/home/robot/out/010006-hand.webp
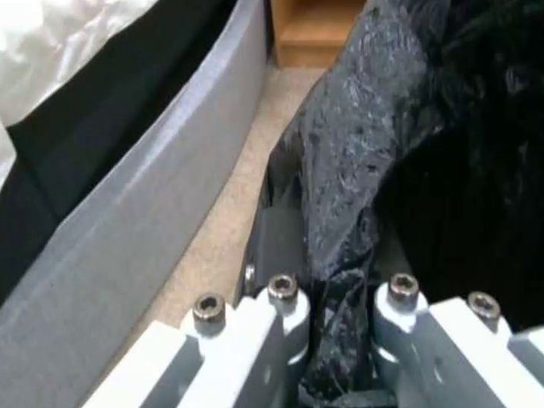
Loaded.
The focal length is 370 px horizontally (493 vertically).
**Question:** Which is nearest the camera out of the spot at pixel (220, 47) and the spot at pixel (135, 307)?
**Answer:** That's the spot at pixel (135, 307).

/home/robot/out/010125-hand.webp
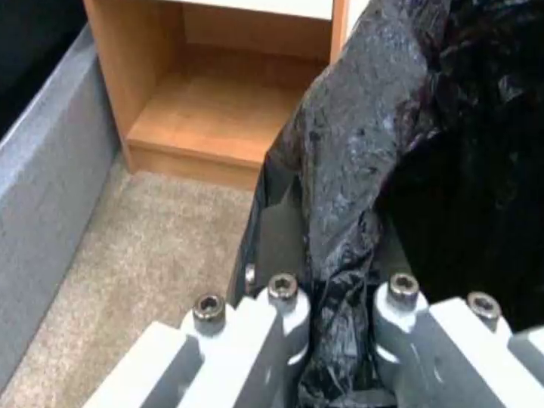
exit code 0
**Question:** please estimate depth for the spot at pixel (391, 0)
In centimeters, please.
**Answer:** I'd estimate 11.9 centimetres.

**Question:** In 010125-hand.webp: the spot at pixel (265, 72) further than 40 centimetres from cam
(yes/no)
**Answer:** yes

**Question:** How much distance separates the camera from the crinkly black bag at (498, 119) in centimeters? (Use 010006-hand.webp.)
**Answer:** 14.8 centimetres, roughly.

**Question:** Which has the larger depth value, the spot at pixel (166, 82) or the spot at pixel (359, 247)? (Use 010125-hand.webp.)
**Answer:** My answer is the spot at pixel (166, 82).

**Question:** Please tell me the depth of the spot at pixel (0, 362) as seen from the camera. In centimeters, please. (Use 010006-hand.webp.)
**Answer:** I'd say 43.9 centimetres.

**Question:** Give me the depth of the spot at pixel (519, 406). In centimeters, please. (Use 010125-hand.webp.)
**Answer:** About 5.8 centimetres.

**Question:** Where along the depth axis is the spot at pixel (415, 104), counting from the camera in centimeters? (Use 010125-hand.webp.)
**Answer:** It's roughly 10.8 centimetres from the lens.

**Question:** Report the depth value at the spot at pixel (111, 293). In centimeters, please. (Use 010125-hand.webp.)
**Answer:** Approximately 59.1 centimetres.

